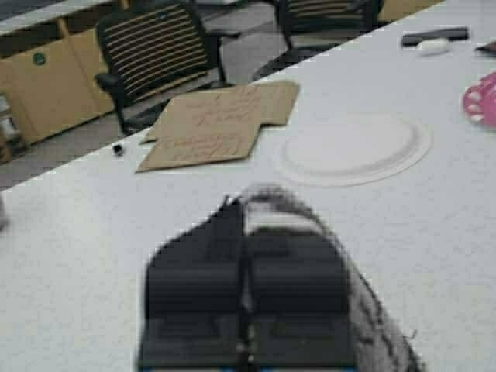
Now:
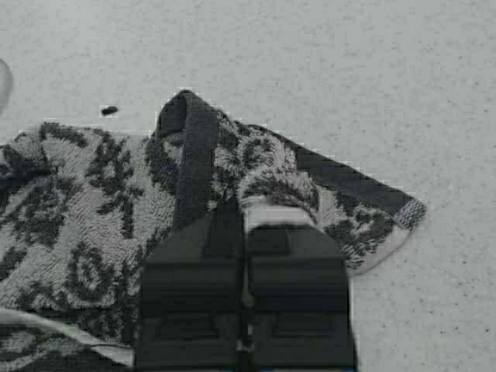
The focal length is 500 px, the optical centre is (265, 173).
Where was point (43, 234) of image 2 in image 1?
out of view
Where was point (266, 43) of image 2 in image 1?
out of view
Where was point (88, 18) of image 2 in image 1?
out of view
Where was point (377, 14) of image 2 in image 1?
out of view
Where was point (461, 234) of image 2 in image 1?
out of view
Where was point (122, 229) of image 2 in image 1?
out of view
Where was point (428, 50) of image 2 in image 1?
out of view
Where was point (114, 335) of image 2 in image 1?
out of view
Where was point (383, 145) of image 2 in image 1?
out of view
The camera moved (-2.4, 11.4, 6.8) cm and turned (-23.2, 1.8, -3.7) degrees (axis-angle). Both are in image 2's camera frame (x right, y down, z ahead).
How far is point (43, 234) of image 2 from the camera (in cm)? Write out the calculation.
Match in image 1: out of view, so can't triangulate
Depth by eye ≈ 20.0 cm
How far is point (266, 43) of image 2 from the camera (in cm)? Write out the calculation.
Match in image 1: out of view, so can't triangulate
Depth by eye ≈ 29.6 cm
